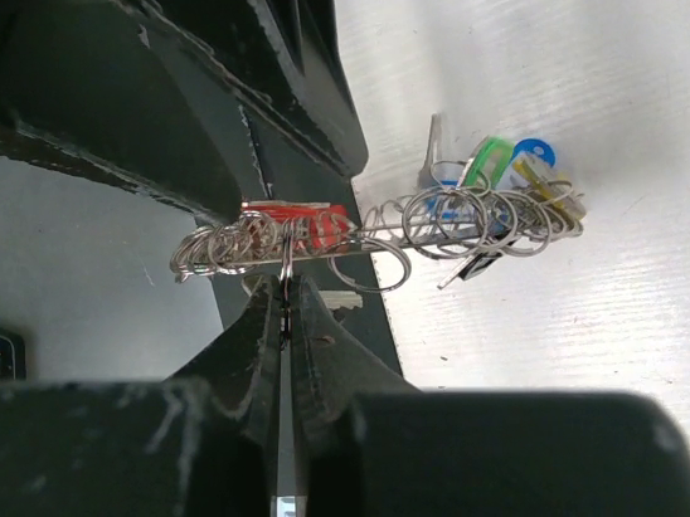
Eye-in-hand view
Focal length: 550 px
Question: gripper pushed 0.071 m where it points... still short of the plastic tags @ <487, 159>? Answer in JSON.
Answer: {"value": true}

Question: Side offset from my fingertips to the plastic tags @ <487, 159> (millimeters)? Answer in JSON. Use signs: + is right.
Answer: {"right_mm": 107}

